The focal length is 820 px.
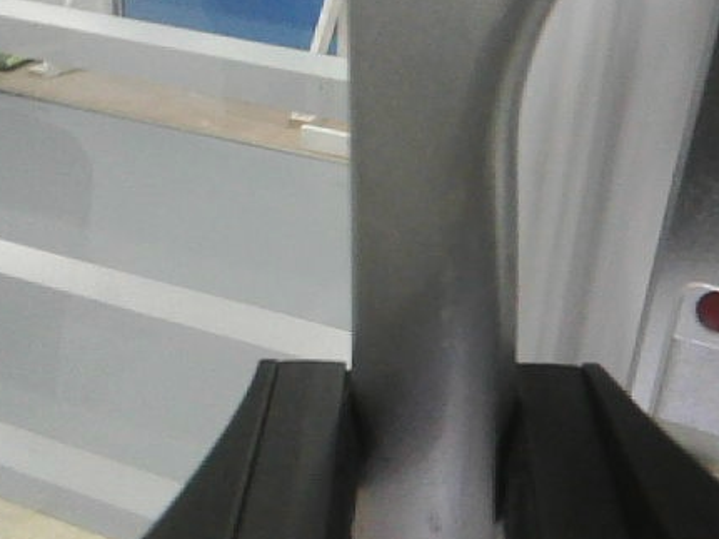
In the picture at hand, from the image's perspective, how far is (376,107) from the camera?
8.2 cm

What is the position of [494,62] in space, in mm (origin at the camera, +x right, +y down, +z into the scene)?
(13, -20, 75)

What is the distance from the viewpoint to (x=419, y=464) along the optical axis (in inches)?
3.93

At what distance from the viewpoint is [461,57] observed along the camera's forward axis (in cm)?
7.6

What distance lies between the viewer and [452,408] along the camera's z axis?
9.7 cm

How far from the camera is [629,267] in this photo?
0.778 feet

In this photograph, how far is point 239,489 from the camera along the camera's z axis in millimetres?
82

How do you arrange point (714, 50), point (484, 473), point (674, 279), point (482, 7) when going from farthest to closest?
point (674, 279), point (714, 50), point (484, 473), point (482, 7)

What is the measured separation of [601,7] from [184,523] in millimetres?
181

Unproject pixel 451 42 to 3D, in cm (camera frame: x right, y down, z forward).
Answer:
(0.9, -2.1, 7.5)

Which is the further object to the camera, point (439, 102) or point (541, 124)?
point (541, 124)

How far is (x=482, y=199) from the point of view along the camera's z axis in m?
0.085

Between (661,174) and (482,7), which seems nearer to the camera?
(482,7)

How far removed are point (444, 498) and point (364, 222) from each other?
3.6cm

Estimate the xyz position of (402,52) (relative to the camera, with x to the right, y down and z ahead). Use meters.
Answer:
(0.004, -0.021, 0.078)

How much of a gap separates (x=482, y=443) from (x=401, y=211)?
0.099 feet

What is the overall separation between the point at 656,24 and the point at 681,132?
0.097 ft

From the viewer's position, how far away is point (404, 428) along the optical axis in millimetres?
99

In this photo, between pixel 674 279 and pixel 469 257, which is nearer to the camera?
pixel 469 257

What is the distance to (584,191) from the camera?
0.780ft

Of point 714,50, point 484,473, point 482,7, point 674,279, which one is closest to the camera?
point 482,7

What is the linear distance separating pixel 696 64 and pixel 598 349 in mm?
98

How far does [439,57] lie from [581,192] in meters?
0.172
